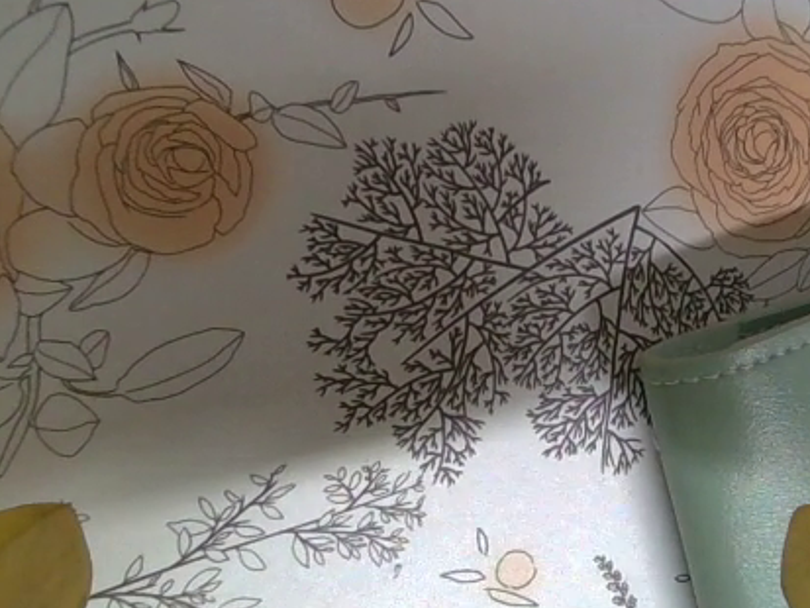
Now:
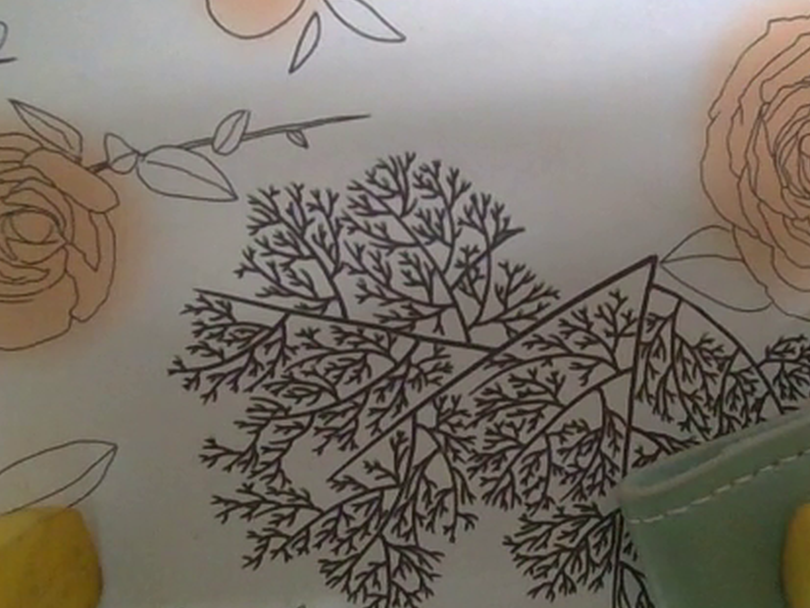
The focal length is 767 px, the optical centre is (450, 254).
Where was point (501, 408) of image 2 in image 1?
[529, 313]
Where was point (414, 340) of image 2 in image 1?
[470, 259]
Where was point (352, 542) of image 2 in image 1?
[417, 412]
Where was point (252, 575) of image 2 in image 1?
[341, 437]
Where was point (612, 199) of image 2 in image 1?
[611, 163]
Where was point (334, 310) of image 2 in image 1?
[413, 234]
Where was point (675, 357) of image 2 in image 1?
[650, 280]
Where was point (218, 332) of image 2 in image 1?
[326, 247]
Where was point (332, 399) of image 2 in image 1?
[408, 301]
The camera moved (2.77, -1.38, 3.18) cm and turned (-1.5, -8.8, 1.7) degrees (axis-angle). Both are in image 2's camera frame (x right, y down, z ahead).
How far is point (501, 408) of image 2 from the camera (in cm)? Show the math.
Match in image 1: (529, 313)
Lens distortion: small
Corrected for the turn = (529, 313) rotated by (1.5, 8.8, -1.7) degrees = (652, 290)
Disparity in x = 652 - 501 = 151 px
Pixels from centre = 652 - 450 = 202 px
Depth = (focal length * move right - pixels from centre * move ahead) / disparity = (767 * 2.77 - 202 * 3.18) / 151 = (2124.59 - 642.36) / 151 = 1482.23 / 151 = 9.8 cm
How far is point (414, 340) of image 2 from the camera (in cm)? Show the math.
Match in image 1: (470, 259)
Lens distortion: small
Corrected for the turn = (470, 259) rotated by (1.5, 8.8, -1.7) degrees = (589, 236)
Disparity in x = 589 - 414 = 175 px
Pixels from centre = 589 - 450 = 139 px
Depth = (focal length * move right - pixels from centre * move ahead) / disparity = (767 * 2.77 - 139 * 3.18) / 175 = (2124.59 - 442.02) / 175 = 1682.57 / 175 = 9.6 cm
